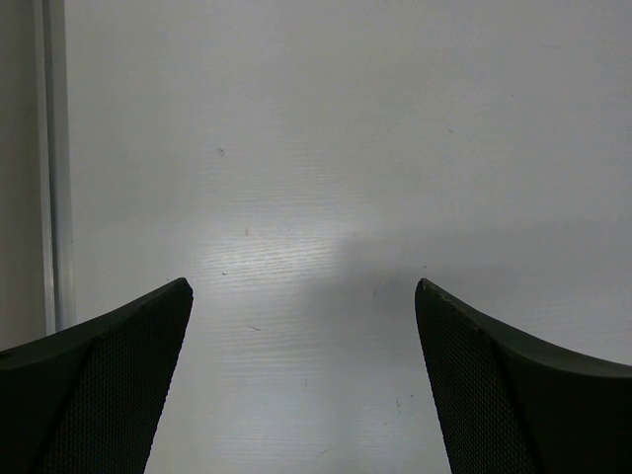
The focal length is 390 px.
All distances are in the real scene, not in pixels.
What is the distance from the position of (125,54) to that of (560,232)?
45.0 cm

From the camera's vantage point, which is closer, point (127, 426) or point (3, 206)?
point (127, 426)

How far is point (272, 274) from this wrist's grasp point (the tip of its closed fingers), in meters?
0.216

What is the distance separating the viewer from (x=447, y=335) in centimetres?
11.0

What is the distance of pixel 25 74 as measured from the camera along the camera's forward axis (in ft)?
1.333

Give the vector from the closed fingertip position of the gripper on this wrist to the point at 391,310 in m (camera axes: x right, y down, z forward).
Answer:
(0.074, 0.047, 0.202)

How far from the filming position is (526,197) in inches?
13.72

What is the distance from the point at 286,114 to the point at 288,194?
7.7cm

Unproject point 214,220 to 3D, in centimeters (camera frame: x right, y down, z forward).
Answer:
(-9.6, -1.9, 37.0)

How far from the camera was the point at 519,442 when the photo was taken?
0.072 m

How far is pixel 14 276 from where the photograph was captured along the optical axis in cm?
37.9

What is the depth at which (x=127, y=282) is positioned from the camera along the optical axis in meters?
0.372

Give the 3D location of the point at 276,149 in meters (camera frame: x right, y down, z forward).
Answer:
(-0.038, -0.087, 0.369)

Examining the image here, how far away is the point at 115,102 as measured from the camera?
38.5cm

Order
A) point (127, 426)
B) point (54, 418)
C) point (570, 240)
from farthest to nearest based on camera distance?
1. point (570, 240)
2. point (127, 426)
3. point (54, 418)

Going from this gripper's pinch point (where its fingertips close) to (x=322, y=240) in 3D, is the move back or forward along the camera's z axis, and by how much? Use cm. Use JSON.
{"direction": "forward", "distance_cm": 21.1}

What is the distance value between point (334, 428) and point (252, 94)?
0.322 metres

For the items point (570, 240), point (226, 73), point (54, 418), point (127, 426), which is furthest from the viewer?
point (226, 73)

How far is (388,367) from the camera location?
1.145 feet

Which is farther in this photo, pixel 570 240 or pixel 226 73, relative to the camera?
pixel 226 73

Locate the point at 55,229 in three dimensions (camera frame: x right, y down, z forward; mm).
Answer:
(-263, -11, 389)

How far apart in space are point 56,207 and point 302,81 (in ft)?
0.909

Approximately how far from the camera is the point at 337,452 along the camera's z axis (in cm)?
34.8

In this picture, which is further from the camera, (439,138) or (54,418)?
(439,138)

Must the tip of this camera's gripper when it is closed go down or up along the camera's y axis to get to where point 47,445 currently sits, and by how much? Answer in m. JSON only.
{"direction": "down", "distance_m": 0.021}

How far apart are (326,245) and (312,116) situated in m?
0.124

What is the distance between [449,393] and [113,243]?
35.9 cm
